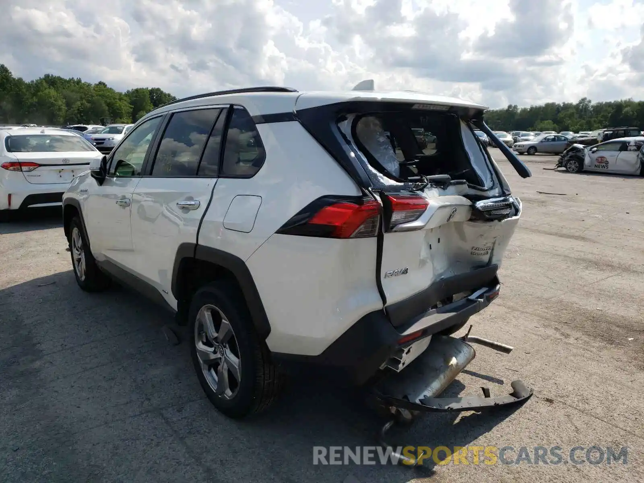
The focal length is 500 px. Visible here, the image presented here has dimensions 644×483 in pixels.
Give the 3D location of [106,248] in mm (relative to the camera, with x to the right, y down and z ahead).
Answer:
(-1933, 60, 4535)

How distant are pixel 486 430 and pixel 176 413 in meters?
1.94

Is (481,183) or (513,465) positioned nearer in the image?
(513,465)

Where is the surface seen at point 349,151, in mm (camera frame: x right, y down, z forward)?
(138, -450, 2533)

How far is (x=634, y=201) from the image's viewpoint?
12.5m

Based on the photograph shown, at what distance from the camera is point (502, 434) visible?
3.04 m

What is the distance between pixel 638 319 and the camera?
4781 millimetres

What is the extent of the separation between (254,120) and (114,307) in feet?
9.84

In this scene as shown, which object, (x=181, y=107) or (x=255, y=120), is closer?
(x=255, y=120)

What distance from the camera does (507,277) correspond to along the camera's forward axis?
20.0ft

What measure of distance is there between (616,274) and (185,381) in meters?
5.33

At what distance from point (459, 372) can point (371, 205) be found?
61.6 inches

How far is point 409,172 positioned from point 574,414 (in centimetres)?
191

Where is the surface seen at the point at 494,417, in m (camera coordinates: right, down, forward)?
(1.10, 1.12, 3.22)

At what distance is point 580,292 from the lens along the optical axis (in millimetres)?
5535

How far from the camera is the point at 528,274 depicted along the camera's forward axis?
20.4 feet

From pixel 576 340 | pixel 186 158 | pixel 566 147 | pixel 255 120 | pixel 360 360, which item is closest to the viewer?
pixel 360 360

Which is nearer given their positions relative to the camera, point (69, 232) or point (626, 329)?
point (626, 329)

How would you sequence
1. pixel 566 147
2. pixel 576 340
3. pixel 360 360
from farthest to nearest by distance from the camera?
1. pixel 566 147
2. pixel 576 340
3. pixel 360 360

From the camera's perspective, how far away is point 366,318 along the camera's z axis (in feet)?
8.11

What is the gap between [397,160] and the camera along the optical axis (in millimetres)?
2867

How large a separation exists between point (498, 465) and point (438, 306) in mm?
917

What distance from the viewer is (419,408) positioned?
2.75 meters
